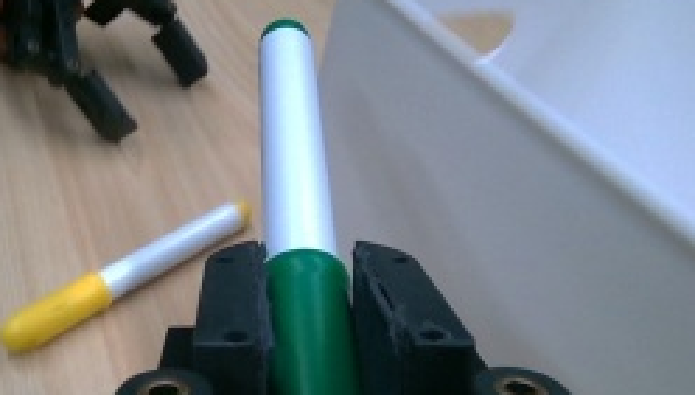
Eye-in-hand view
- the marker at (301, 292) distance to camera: 104 mm
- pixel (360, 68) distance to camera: 217 mm
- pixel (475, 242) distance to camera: 189 mm
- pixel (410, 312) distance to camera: 84 mm
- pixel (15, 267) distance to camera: 257 mm
